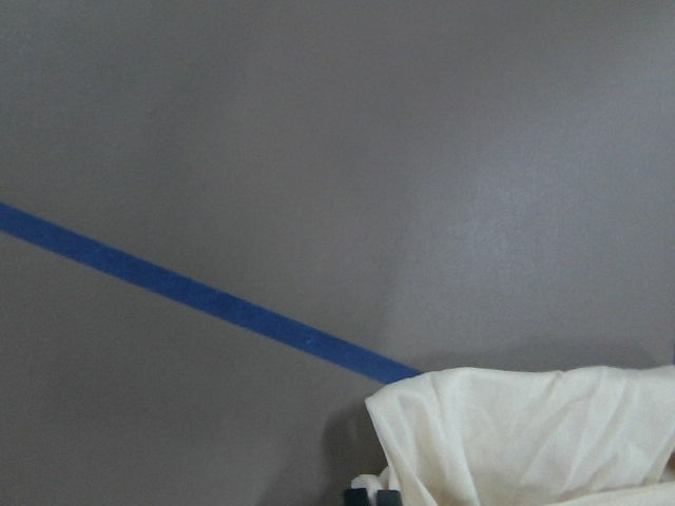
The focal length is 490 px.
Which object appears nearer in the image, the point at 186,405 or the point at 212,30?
the point at 186,405

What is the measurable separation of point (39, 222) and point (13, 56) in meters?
0.077

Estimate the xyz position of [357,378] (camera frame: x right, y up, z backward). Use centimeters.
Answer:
(0.8, -4.9, -19.7)

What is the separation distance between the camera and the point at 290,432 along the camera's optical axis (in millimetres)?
186

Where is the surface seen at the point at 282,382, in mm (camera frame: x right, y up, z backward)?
(-22, -49, -191)

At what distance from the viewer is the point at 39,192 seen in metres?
0.194

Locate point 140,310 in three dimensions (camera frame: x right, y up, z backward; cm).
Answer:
(-7.6, -2.1, -18.9)

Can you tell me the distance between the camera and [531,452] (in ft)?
0.584

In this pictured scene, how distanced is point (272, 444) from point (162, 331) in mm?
60

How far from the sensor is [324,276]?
206 mm

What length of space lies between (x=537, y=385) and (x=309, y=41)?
0.183 metres

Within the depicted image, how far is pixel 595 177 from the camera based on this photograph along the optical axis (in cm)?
24.6

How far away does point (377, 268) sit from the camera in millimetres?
212

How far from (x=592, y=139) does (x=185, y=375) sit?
22.6 centimetres

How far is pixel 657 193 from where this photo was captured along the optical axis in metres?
0.251

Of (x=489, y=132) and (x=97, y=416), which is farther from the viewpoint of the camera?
(x=489, y=132)

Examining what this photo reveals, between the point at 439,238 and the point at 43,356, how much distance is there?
0.165 meters

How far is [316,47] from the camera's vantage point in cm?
23.7

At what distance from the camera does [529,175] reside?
240 mm

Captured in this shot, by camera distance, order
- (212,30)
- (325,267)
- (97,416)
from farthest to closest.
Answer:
(212,30), (325,267), (97,416)

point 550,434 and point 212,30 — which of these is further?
point 212,30

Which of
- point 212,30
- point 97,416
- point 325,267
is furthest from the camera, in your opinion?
point 212,30

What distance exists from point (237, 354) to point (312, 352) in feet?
0.096
